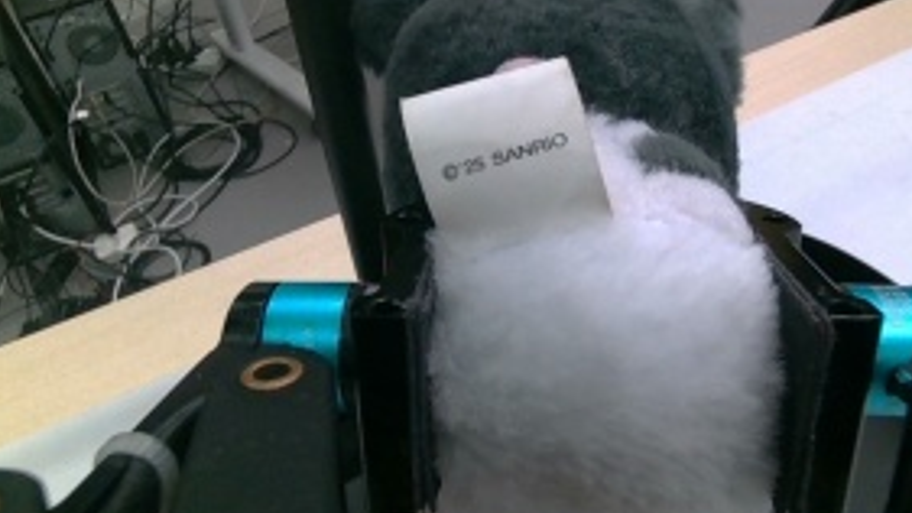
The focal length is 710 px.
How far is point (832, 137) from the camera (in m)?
0.334
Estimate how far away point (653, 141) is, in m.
0.099
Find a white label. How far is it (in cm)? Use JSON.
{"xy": [501, 150], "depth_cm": 8.5}
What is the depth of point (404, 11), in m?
0.133
